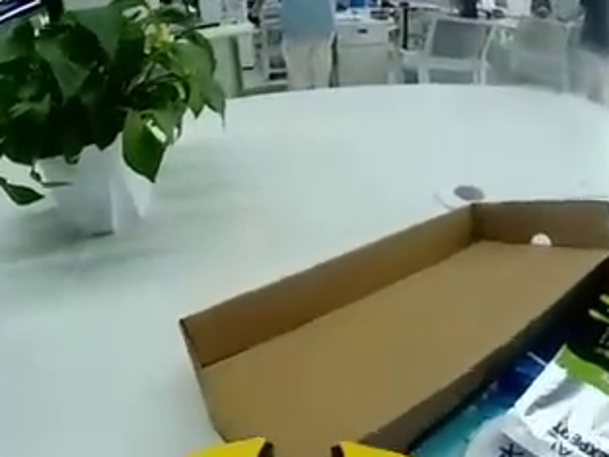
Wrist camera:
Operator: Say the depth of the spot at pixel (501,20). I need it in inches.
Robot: 104.8 in
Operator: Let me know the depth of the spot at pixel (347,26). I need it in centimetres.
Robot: 264.9 cm
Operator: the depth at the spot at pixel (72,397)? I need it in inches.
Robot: 11.2 in
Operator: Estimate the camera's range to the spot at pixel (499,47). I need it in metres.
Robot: 2.813 m
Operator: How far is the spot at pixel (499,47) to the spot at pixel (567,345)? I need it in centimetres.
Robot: 332.5 cm
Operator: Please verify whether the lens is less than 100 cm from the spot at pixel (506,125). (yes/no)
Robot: yes
